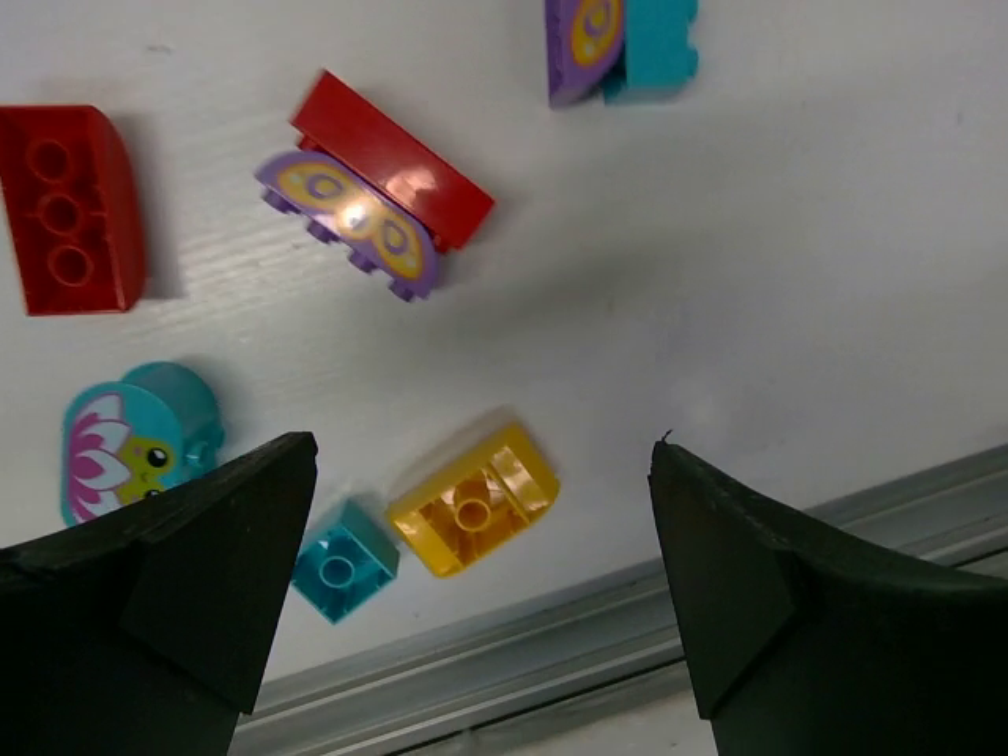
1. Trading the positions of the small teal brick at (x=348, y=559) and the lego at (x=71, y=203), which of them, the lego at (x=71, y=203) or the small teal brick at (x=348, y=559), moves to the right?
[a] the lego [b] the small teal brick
a
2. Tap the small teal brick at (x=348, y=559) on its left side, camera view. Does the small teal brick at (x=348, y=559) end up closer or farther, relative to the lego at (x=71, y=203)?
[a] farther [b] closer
a
